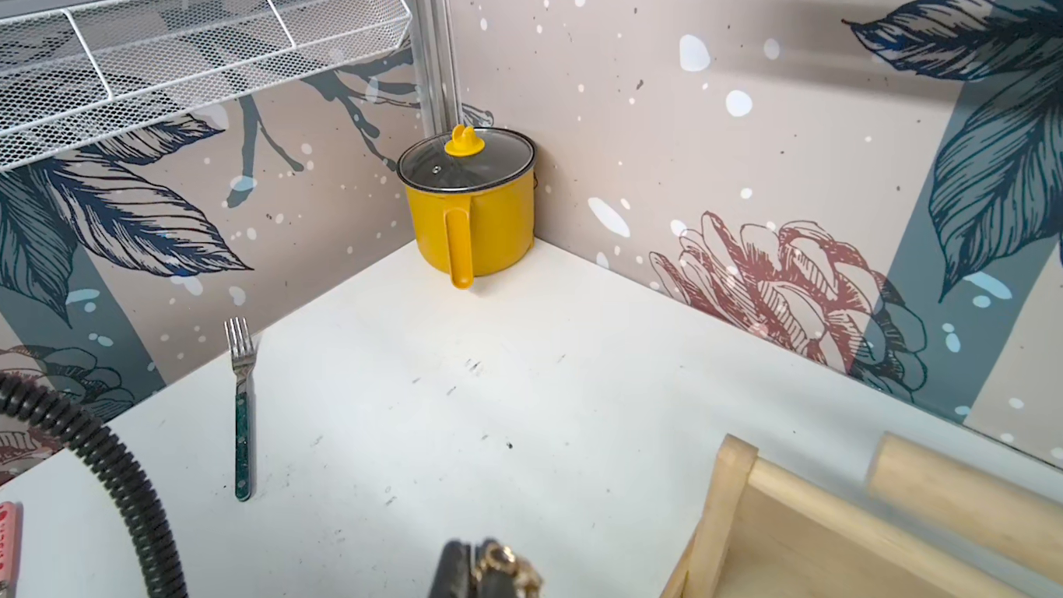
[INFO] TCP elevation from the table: 29.0 cm.
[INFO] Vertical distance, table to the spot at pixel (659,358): 0.0 cm.
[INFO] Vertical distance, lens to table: 38.6 cm.
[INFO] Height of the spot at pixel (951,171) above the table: 17.8 cm.
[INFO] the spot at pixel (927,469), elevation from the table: 24.8 cm.
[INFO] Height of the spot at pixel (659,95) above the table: 19.3 cm.
